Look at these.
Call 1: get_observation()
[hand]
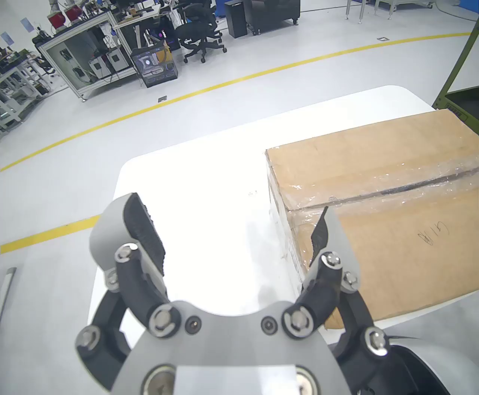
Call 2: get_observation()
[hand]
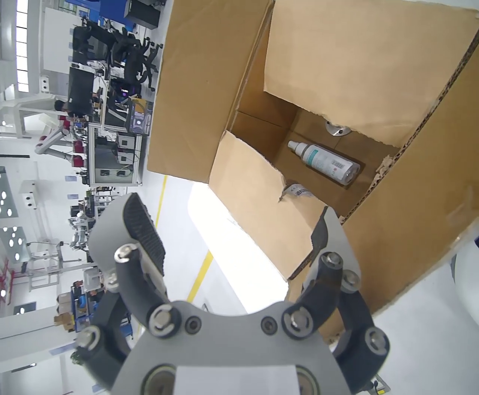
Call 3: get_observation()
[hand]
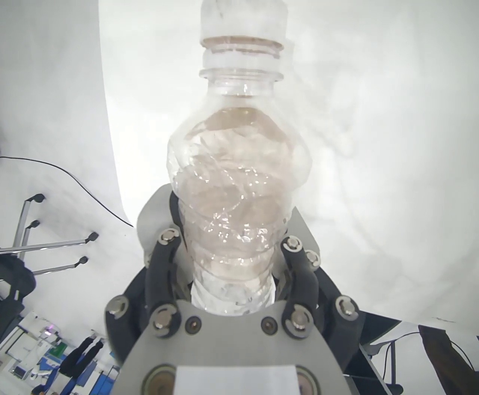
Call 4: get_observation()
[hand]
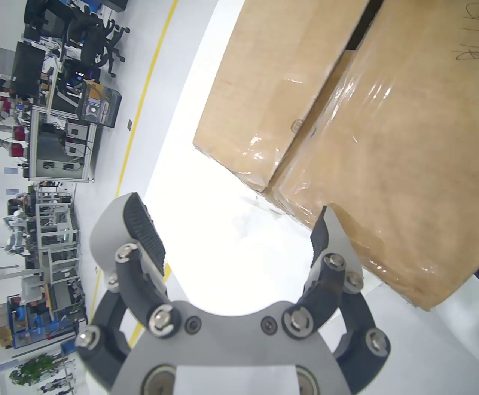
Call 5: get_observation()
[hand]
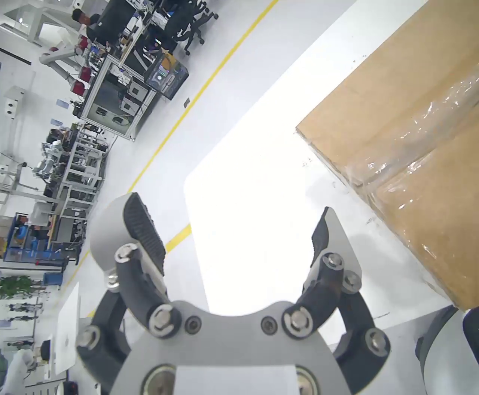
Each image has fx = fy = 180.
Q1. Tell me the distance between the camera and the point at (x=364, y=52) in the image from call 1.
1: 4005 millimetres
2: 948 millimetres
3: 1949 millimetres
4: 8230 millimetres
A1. 3

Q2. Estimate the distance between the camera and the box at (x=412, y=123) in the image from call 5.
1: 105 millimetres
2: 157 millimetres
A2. 2

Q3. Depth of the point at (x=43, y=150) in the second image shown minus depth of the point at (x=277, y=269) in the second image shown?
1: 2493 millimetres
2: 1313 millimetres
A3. 1

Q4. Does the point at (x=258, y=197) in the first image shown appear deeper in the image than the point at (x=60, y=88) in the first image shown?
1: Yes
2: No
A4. 2

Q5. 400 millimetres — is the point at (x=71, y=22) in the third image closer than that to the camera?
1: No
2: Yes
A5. 1

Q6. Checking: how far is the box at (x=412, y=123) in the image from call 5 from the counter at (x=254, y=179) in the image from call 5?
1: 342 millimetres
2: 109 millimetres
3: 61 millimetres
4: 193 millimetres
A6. 1

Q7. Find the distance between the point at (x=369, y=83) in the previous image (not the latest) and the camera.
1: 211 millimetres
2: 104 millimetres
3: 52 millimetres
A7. 2

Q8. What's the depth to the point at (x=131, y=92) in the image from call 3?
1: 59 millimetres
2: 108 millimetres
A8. 2

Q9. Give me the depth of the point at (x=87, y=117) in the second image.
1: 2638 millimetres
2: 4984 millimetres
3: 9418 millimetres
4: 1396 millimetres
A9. 1

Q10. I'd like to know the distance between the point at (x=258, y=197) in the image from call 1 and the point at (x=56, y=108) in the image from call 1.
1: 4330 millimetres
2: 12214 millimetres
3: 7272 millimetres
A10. 1

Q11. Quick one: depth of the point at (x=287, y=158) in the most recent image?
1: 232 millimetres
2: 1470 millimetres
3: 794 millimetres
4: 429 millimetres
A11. 4

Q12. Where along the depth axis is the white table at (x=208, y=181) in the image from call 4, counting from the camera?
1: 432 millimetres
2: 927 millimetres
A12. 1

